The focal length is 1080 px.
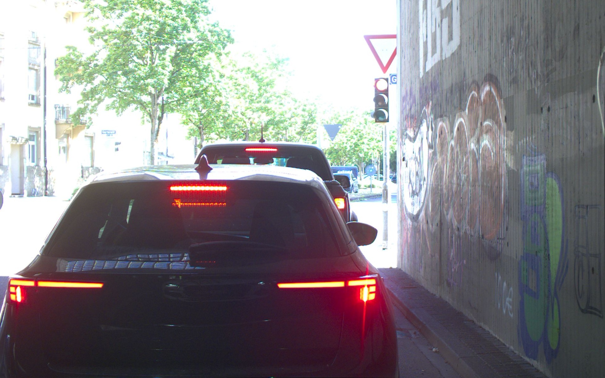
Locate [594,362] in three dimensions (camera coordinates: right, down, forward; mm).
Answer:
(1754, 1051, 6432)

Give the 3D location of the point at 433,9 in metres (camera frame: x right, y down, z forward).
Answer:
(1.61, -2.12, 13.13)

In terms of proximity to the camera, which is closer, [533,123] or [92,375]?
[92,375]

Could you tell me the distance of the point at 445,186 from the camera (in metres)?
12.3

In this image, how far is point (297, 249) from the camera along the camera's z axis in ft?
15.1

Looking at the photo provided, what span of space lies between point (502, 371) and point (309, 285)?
3.91m

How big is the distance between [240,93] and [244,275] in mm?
57278

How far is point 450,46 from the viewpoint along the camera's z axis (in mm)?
11738

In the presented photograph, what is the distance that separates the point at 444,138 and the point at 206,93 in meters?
49.4

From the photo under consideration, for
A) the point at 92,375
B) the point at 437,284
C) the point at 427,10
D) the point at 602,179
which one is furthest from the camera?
the point at 427,10

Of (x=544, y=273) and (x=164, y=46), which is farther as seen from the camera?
(x=164, y=46)

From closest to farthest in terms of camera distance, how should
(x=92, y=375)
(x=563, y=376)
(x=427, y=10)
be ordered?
1. (x=92, y=375)
2. (x=563, y=376)
3. (x=427, y=10)

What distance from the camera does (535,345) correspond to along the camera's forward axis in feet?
26.0

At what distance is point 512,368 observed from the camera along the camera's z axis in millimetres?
7922

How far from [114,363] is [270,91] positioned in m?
75.1

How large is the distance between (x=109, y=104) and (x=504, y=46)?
49.6 metres

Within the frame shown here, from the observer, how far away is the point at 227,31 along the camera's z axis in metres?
56.4

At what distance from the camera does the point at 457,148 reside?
37.6ft

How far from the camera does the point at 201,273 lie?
14.3 ft

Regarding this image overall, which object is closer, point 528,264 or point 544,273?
point 544,273

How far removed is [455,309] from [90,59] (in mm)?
47185

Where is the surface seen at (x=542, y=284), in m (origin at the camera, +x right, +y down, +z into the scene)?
(1.74, 0.71, 7.75)

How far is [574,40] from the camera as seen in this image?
22.6ft
